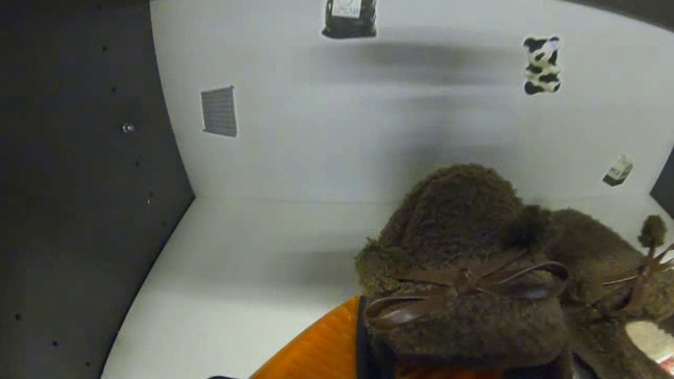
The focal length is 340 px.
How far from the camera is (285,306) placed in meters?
0.20

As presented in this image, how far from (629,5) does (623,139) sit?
13.9 centimetres

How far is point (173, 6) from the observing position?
18.0cm

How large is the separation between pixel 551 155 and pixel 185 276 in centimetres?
30.9

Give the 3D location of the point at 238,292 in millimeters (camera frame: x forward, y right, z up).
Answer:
(211, -68, -80)

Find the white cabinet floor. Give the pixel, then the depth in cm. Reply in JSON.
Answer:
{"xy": [230, 300], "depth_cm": 20.4}

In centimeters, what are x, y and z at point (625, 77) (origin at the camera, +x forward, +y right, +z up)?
(17.8, 23.1, 9.8)

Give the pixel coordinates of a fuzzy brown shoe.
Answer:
[465, 278]

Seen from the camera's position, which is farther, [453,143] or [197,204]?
[197,204]

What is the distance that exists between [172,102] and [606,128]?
0.36m

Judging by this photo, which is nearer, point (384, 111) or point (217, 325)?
point (217, 325)

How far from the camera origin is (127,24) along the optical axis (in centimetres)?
16.1

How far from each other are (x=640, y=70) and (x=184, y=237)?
0.41m

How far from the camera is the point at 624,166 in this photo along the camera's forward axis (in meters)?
0.23

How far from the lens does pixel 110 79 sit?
0.16 m

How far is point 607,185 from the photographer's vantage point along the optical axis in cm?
25.3

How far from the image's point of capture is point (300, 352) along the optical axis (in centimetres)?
10.2

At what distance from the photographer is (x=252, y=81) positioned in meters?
0.22

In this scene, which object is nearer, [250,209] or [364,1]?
[364,1]
